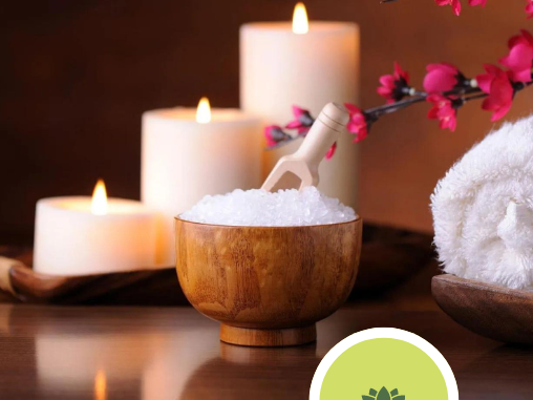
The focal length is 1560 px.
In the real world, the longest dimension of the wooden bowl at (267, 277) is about nine centimetres.
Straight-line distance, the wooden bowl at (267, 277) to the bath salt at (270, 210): four centimetres.
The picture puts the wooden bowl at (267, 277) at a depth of seventy-nine centimetres.
